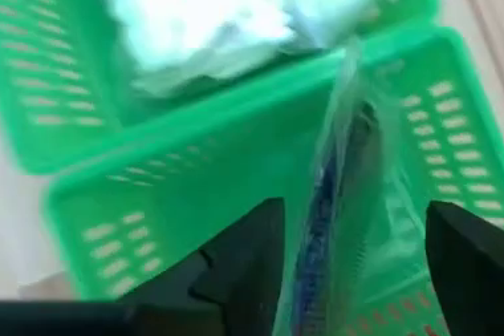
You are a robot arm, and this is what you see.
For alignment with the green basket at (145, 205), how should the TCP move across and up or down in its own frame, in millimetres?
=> left: 85 mm, down: 37 mm
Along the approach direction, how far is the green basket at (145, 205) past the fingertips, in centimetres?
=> approx. 7.1 cm
